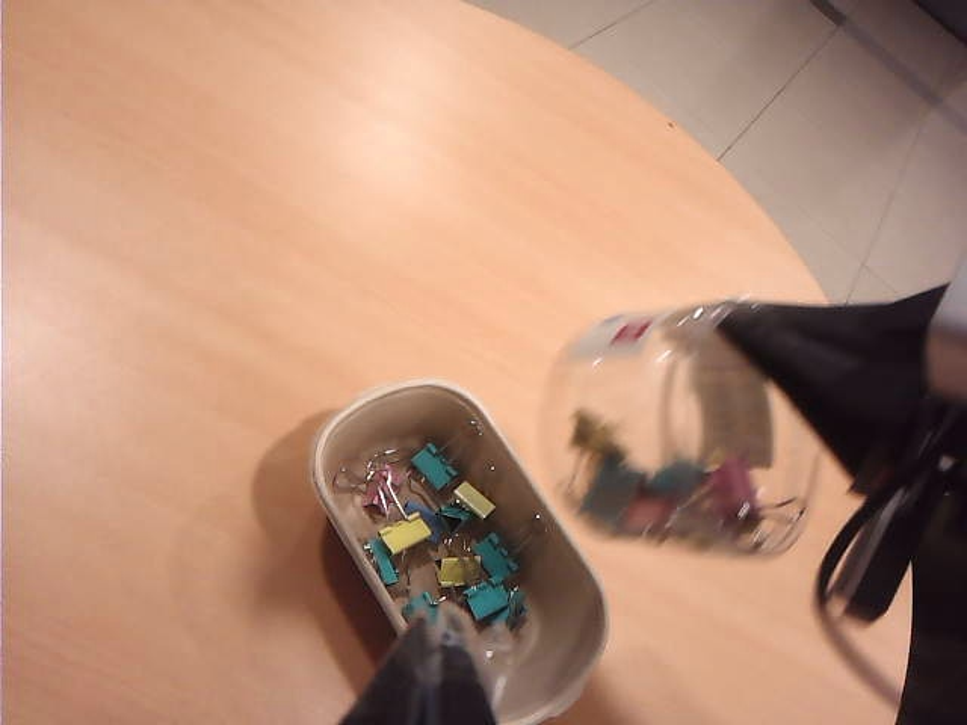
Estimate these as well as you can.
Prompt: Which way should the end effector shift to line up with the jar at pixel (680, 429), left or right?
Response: right

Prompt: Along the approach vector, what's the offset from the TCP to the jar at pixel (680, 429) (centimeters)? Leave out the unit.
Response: 16.4

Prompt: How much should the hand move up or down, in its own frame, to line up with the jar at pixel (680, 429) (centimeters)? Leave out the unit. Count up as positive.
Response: -7.7

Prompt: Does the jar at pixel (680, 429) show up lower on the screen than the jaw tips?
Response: no

